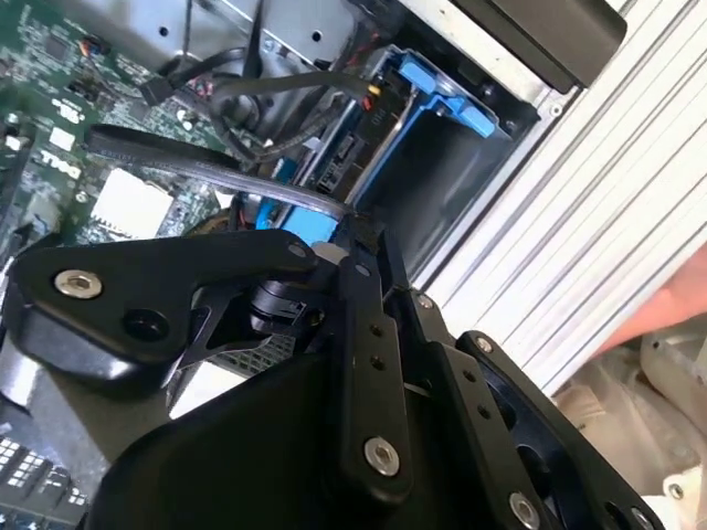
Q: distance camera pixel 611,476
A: 3.4 in
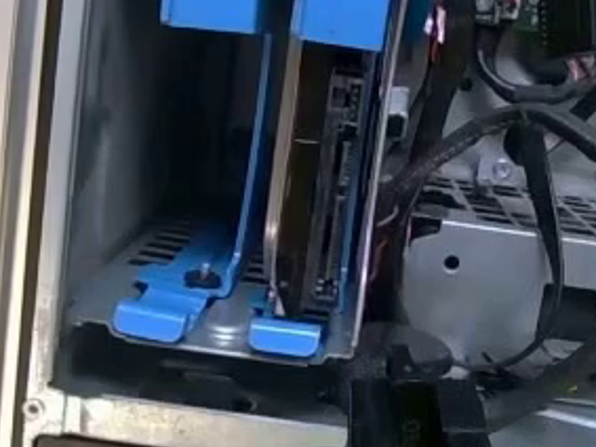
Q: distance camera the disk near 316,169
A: 7.7 in
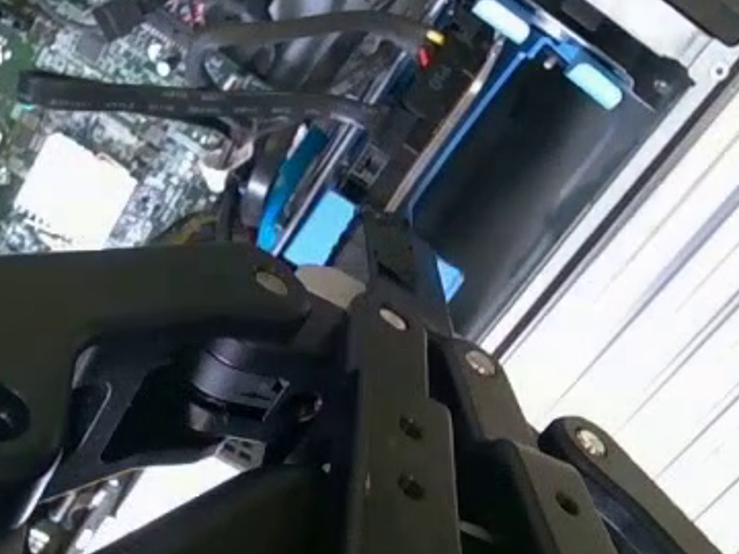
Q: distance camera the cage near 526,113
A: 13.8 in
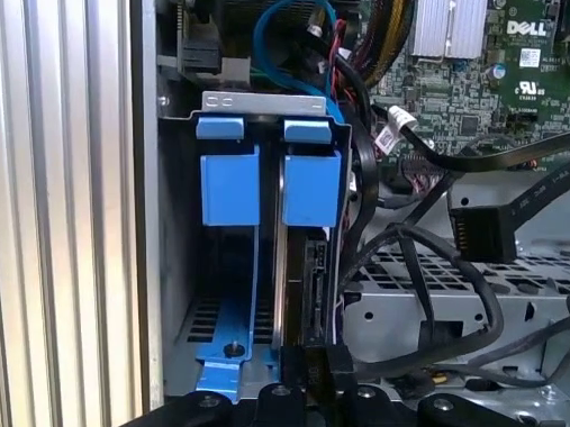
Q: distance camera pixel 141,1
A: 5.4 in
